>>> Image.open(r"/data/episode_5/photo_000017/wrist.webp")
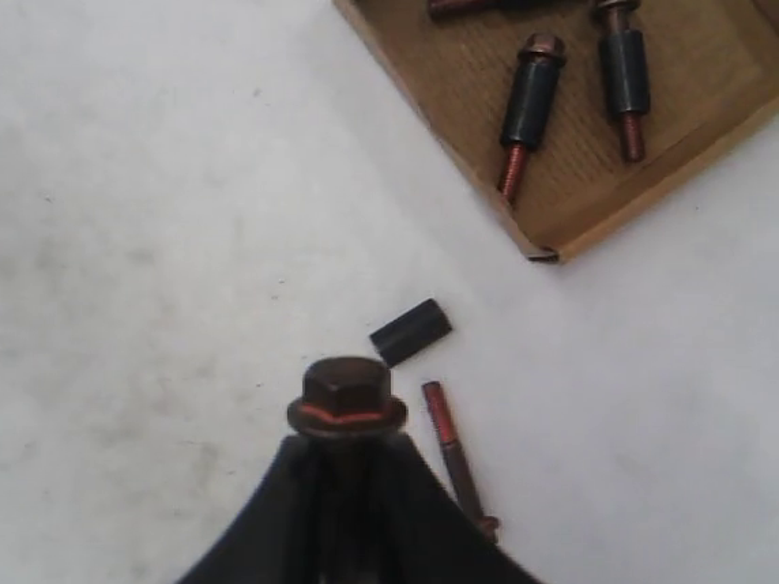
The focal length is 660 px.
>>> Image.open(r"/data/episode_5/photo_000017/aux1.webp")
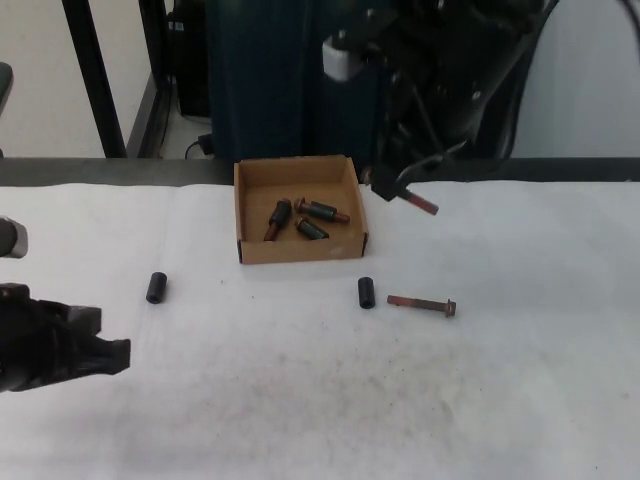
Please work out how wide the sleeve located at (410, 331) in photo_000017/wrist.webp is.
0.017 m

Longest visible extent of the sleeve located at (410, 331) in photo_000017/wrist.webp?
0.034 m

